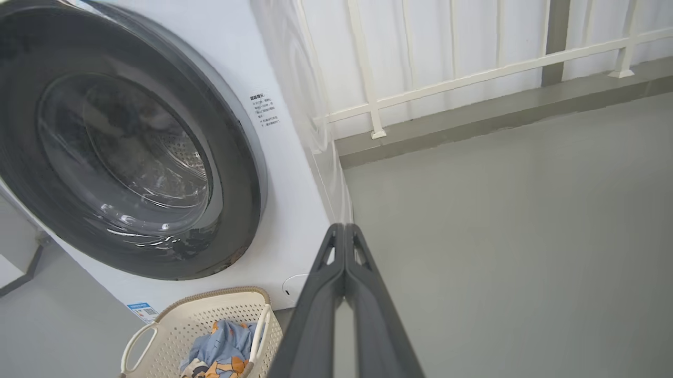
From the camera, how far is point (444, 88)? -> Point (444, 88) appears at a camera distance of 1.081 m.
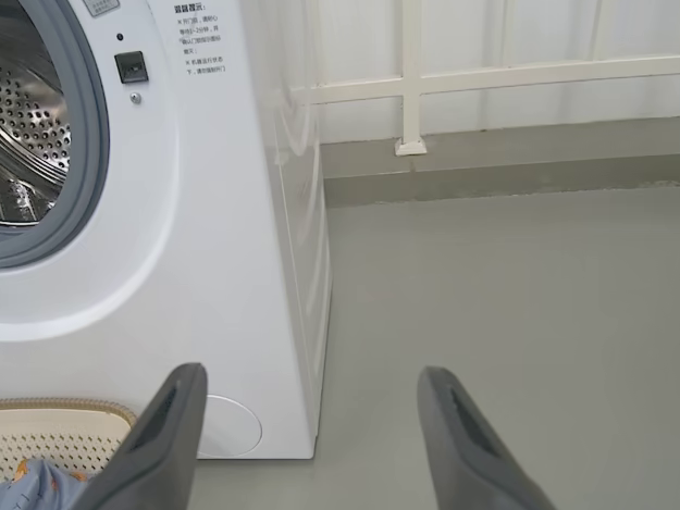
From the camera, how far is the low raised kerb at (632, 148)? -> The low raised kerb at (632, 148) appears at a camera distance of 1.122 m.
